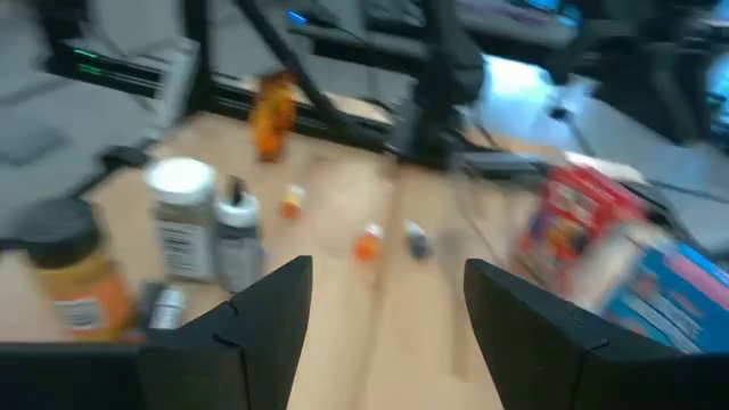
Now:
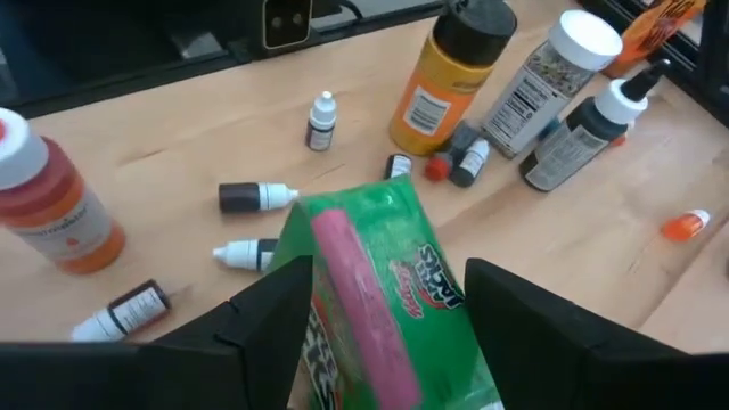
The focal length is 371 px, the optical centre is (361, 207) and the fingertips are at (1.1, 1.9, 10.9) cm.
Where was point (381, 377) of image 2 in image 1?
out of view
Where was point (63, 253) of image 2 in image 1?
out of view
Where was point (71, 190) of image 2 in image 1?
out of view
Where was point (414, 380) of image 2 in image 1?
out of view
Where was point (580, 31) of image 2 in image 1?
[169, 179]
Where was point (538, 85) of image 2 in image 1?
[173, 228]
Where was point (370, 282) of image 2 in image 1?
out of view
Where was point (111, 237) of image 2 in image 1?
out of view
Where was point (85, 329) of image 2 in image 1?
out of view
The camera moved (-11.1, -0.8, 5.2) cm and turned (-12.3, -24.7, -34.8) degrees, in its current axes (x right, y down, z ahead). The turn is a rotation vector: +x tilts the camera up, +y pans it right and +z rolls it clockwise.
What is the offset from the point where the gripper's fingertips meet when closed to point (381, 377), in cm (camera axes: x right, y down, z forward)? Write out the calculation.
Same point in image 1: out of view, so can't triangulate
Estimated depth ≈ 9.0 cm
Right of the camera = (x − centre x) × depth / focal length = (381 − 361) × 9.0 / 371 = 0.5 cm
Down from the camera = (y − centre y) × depth / focal length = (377 − 207) × 9.0 / 371 = 4.1 cm
Offset = (right, down, depth) − fingertips = (0.5, 4.1, 9.0) − (1.1, 1.9, 10.9) = (-0.6, 2.2, -1.9) cm
Is that point where the fingertips would close? maybe
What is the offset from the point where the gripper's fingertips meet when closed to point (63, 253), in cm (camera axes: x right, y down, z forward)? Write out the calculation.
Same point in image 1: out of view, so can't triangulate
Estimated depth ≈ 17.3 cm
Right of the camera ≈ -14.1 cm
Down from the camera ≈ 2.2 cm
Offset = (right, down, depth) − fingertips = (-14.1, 2.2, 17.3) − (1.1, 1.9, 10.9) = (-15.2, 0.3, 6.4) cm
Is that point where the fingertips would close? no
